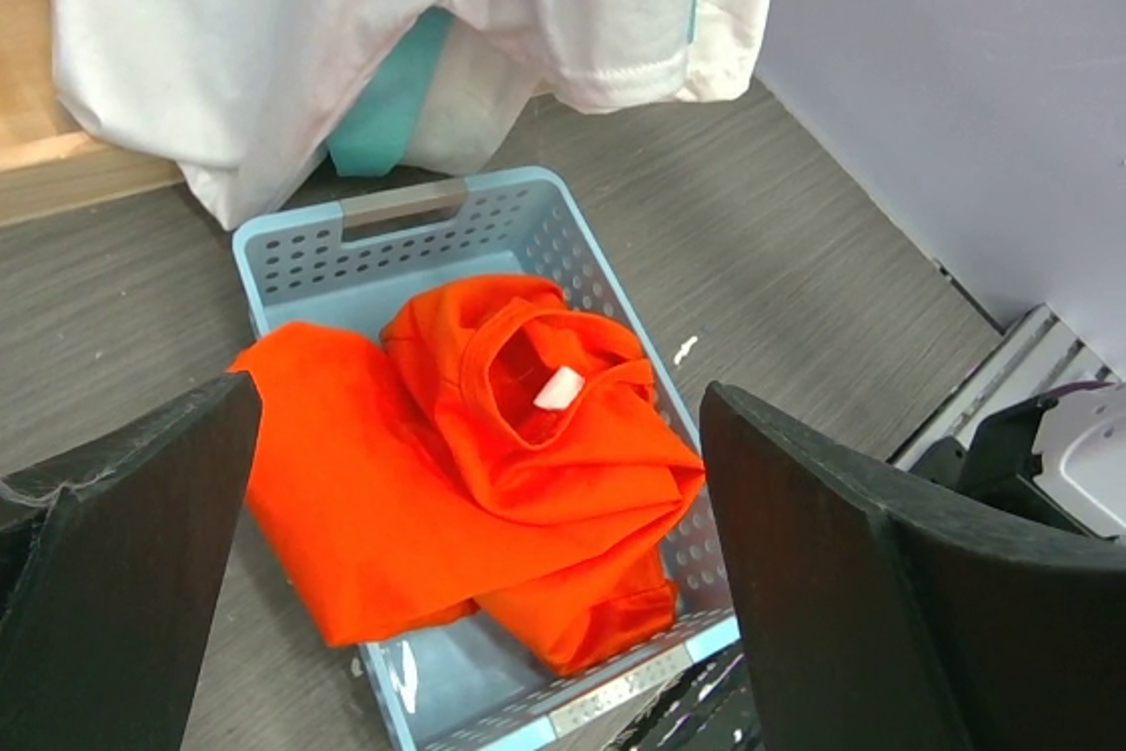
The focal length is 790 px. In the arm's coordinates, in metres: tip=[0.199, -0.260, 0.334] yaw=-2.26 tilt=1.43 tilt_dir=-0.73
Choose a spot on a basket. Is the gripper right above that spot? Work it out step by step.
Basket: at (469, 703)
Where the gripper would land: (344, 600)
Offset right in the picture: about 0.082 m
Offset up in the picture: about -0.028 m
Picture right, in the arm's axes = (cos(yaw), sin(yaw)) = (cos(-2.26), sin(-2.26)) = (-0.636, -0.772)
Picture up, in the arm's axes = (-sin(yaw), cos(yaw)) = (0.772, -0.636)
Move = offset right * picture right + offset up * picture up = 0.082 * (-0.636, -0.772) + (-0.028) * (0.772, -0.636) = (-0.074, -0.045) m
New position = tip + move = (0.199, -0.260) + (-0.074, -0.045) = (0.125, -0.305) m
Distance to move = sqrt((-0.074)^2 + (-0.045)^2) = 0.087 m
Lined up (within 0.02 m)? 0.087 >= 0.02, so no
